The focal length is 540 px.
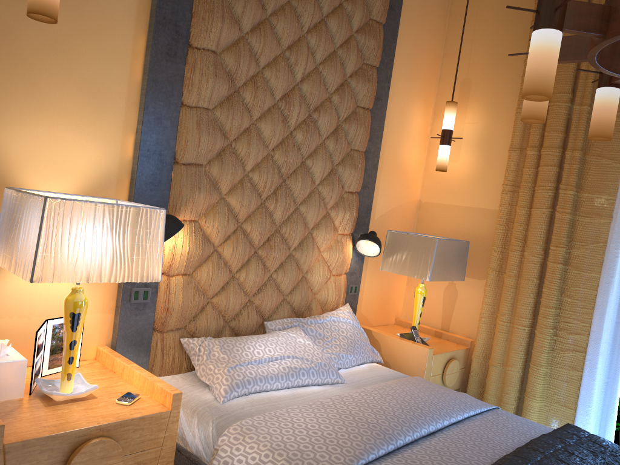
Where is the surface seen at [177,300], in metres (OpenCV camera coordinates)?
(-0.69, 0.30, 2.81)

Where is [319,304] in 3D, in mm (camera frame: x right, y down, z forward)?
(69, 417, 3699)

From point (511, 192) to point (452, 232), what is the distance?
2.09ft

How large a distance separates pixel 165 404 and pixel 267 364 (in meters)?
0.74

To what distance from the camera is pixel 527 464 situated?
7.12ft

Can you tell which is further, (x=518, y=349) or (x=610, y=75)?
(x=518, y=349)

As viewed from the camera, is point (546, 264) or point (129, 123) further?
point (546, 264)

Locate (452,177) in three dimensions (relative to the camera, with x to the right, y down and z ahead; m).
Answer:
(1.14, -0.53, 4.31)

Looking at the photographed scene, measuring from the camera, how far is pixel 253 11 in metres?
2.89

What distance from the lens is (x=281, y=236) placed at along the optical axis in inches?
130

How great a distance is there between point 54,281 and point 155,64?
1.23 metres

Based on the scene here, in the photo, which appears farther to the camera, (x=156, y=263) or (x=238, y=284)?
(x=238, y=284)

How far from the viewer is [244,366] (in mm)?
2739

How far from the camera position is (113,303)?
266cm

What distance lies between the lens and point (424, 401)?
108 inches

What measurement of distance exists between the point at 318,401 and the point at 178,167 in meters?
1.36

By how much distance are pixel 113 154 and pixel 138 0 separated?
0.73 m

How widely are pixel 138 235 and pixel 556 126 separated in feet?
9.31

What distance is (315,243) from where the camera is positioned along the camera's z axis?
11.6 feet

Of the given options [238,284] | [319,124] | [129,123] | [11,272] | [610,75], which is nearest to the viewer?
[11,272]

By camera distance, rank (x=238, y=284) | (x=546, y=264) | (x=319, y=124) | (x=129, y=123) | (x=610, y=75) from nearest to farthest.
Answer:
1. (x=610, y=75)
2. (x=129, y=123)
3. (x=238, y=284)
4. (x=319, y=124)
5. (x=546, y=264)

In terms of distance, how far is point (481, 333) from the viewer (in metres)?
3.88

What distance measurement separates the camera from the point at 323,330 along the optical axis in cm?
344
